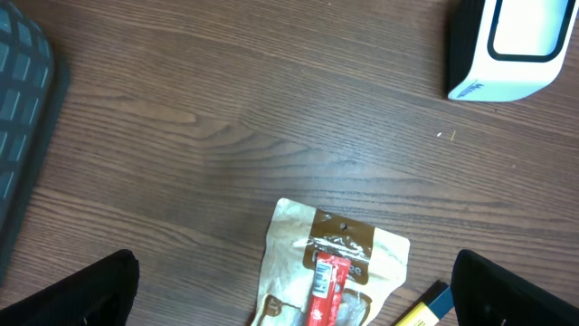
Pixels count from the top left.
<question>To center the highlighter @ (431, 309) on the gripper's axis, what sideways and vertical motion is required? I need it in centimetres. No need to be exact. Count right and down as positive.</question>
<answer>(15, 21)</answer>
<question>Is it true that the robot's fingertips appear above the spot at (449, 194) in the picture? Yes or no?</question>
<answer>No.</answer>
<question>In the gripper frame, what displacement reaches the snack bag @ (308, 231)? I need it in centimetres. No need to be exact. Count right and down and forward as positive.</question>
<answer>(2, 13, 18)</answer>
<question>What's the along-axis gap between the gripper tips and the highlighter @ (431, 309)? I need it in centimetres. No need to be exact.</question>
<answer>14</answer>
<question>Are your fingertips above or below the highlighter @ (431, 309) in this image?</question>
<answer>Above.</answer>
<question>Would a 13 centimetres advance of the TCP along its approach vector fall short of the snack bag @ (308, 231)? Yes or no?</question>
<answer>Yes.</answer>
